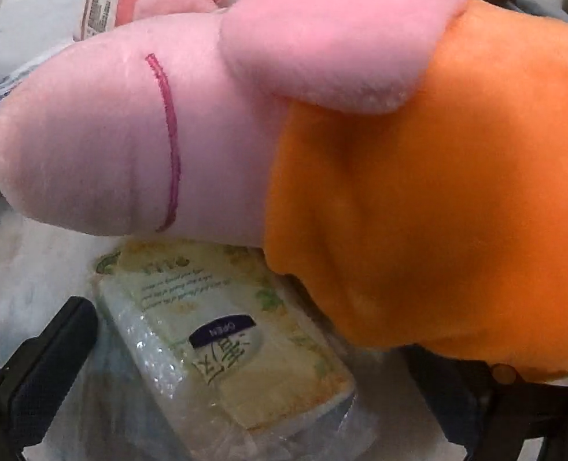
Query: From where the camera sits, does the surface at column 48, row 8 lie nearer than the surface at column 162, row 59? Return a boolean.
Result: False
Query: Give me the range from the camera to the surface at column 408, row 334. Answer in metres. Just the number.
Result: 0.073
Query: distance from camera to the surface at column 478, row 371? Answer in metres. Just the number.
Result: 0.074
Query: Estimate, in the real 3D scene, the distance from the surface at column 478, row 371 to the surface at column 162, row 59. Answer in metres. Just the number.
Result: 0.101
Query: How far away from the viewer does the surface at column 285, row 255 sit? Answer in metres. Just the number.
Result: 0.078
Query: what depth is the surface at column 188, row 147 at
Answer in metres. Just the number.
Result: 0.067
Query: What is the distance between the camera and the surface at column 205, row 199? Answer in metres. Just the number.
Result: 0.073
